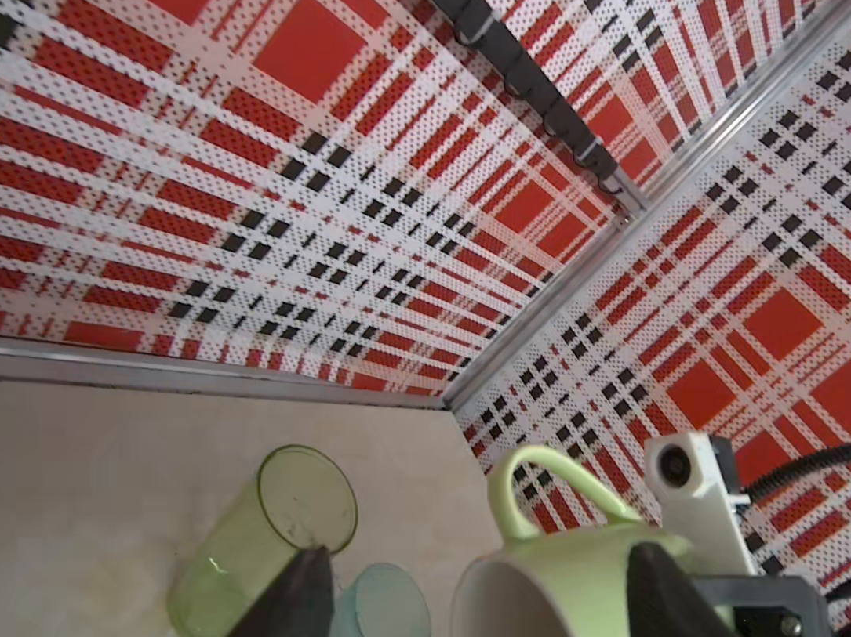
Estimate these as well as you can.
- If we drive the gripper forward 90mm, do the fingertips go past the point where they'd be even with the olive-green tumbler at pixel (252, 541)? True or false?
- False
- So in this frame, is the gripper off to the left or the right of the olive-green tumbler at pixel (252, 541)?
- Right
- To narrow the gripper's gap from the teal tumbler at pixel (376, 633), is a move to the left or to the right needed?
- Left
